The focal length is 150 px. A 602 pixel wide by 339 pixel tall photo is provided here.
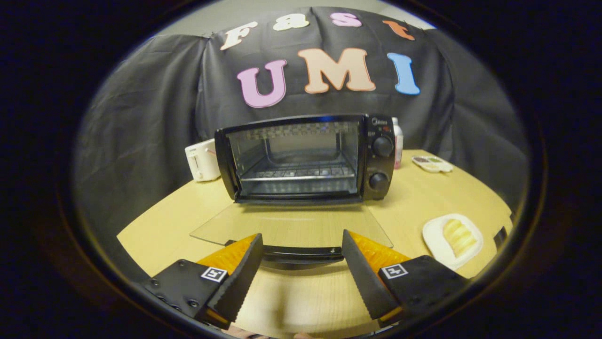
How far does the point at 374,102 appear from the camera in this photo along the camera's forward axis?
0.62 m

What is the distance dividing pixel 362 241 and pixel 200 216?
0.39 meters

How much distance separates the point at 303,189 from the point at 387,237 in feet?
0.66

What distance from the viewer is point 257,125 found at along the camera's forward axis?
0.25 m

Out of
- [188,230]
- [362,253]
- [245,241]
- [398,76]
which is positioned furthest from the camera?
[398,76]

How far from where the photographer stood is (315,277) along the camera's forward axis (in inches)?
6.82

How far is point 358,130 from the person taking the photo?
0.24 meters

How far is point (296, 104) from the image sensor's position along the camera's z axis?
68.4 centimetres

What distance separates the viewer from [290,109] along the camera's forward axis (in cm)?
70.4

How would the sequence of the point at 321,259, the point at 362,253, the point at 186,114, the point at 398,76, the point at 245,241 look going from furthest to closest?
the point at 186,114 → the point at 398,76 → the point at 321,259 → the point at 245,241 → the point at 362,253

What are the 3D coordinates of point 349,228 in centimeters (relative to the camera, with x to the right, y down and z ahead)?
(8.0, 10.9, 25.5)

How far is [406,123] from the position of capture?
2.092 ft

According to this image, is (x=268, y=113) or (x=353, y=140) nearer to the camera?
(x=353, y=140)

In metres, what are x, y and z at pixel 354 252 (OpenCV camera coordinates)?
(0.039, 0.070, 0.103)

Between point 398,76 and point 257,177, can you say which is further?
point 398,76

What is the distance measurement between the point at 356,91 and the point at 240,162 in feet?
2.12

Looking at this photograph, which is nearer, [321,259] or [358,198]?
[321,259]

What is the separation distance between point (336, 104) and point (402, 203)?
0.59m

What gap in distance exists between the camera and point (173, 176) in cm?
68.6

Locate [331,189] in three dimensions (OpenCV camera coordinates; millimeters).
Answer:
(56, 32, 319)

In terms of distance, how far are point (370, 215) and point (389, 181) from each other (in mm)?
87

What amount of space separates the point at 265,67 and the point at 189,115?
569 millimetres

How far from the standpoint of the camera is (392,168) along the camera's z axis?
0.26 meters
